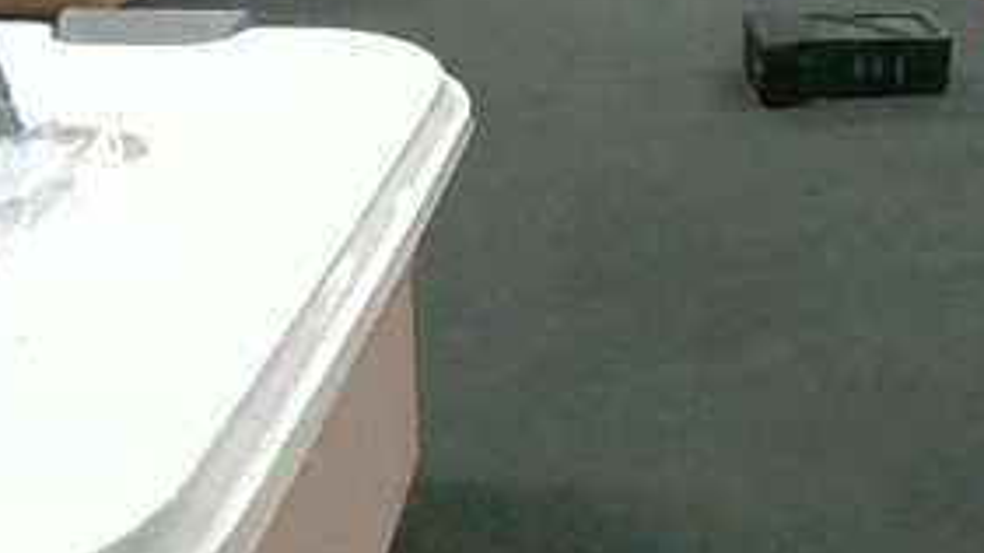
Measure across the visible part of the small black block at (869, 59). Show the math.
Real span ≈ 14.9 cm
Opposite edges: (744, 59), (950, 59)
Span in the image = 950 − 744 = 206 px
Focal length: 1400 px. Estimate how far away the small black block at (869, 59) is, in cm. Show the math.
Depth = focal length × real span ÷ span in the image = 1400 × 14.9 ÷ 206 = 101.3 cm
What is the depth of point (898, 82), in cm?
99.4
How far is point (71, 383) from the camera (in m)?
0.280
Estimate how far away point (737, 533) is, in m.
0.523
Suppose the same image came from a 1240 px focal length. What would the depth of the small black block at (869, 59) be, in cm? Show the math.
Depth = focal length × real span ÷ span in the image = 1240 × 14.9 ÷ 206 = 89.7 cm
